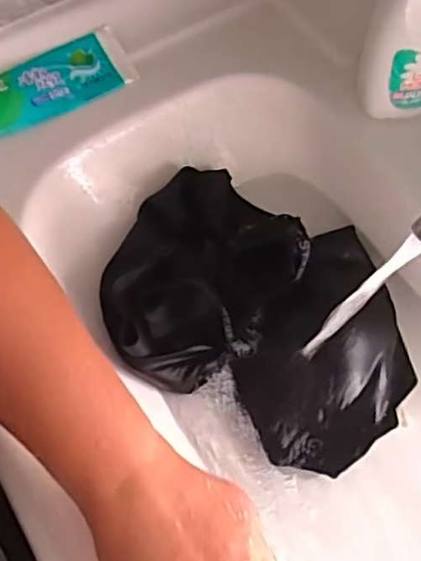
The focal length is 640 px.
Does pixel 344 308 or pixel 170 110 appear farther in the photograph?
pixel 170 110

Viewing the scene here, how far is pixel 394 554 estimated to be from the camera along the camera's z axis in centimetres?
45.7

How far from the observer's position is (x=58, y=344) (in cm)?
31.6

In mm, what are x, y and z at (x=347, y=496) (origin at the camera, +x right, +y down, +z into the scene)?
(100, 156, 476)

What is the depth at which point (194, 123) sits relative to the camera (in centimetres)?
54.2

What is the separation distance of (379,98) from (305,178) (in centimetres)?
10.8

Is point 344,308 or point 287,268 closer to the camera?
point 344,308

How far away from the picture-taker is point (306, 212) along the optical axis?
1.928 ft

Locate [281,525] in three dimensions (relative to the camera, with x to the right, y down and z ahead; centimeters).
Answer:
(4.9, 16.9, 45.6)

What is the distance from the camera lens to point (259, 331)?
1.675 feet

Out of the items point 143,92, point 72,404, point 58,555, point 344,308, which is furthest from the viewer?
point 143,92

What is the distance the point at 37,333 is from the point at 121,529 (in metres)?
0.10

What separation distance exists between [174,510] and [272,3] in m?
0.45

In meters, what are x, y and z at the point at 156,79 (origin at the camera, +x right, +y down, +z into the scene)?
(-0.046, -0.173, 0.539)

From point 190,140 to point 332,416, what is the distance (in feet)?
0.84

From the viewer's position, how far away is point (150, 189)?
539mm

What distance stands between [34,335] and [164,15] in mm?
362

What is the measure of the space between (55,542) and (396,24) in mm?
392

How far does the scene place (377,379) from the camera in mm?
492

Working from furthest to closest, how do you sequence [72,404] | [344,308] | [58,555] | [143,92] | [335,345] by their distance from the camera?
[143,92] > [335,345] > [344,308] > [58,555] > [72,404]

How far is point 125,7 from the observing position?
547mm

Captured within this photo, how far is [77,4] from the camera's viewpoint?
53.3 cm

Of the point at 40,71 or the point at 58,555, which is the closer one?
the point at 58,555
